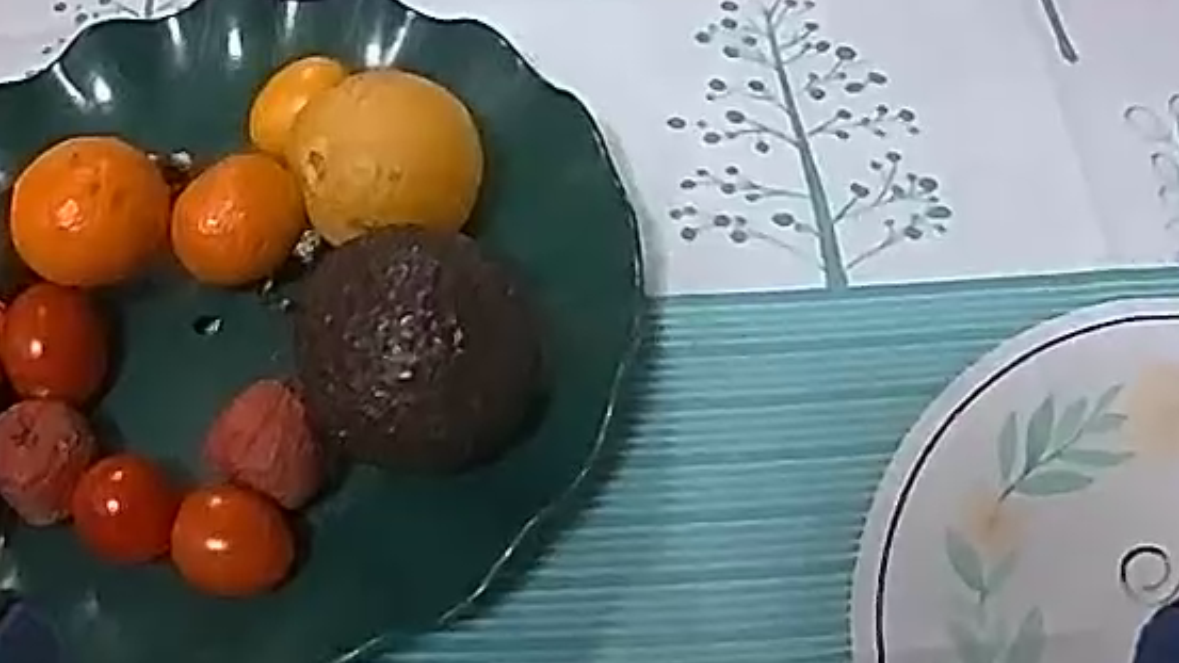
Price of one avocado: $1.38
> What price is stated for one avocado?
The stated price for one avocado is $1.38.
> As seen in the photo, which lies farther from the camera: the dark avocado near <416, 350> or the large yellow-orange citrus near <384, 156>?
The large yellow-orange citrus
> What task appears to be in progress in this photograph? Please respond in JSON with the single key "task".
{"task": "arranging or handling fruit on a plate"}
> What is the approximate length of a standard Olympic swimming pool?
50 metres
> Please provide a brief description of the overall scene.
A dark green plate with a wavy rim holds a rough ring of round produce in red, orange, yellow and dark brown. It rests on a white and teal covering, and part of a pale decorated plate is visible at the right.
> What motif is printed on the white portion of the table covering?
The white portion is printed with a tree whose branches bear small round dots.
